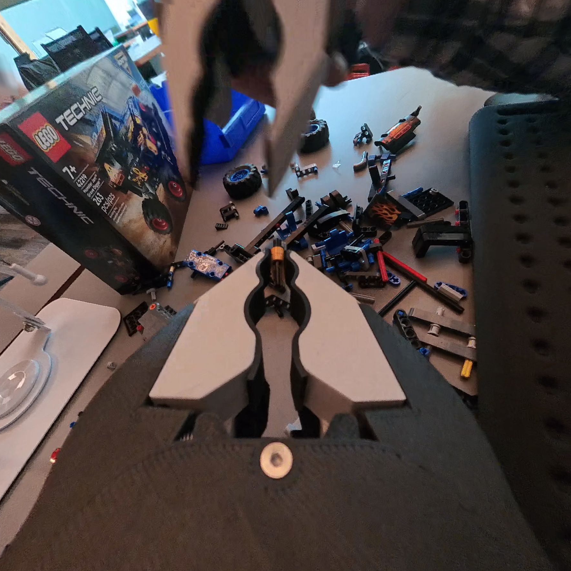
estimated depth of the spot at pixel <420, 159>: 12.3 inches
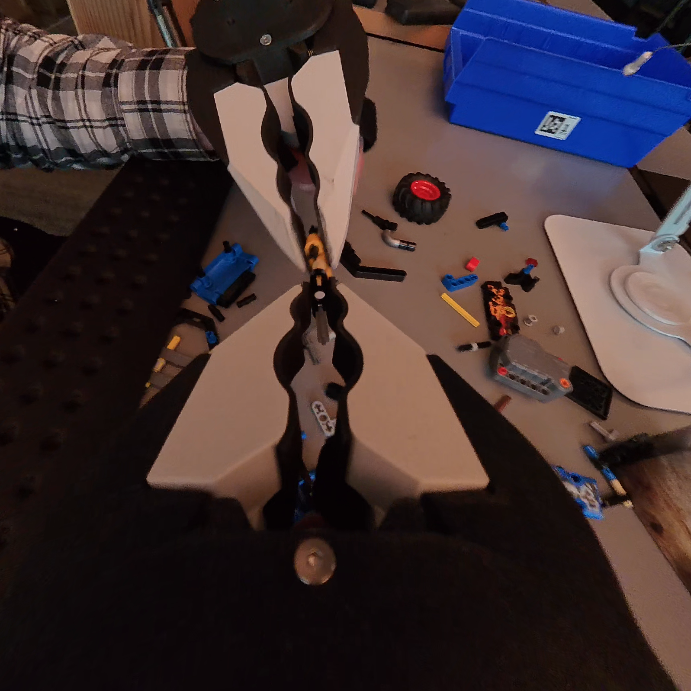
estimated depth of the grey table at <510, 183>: 16.9 inches
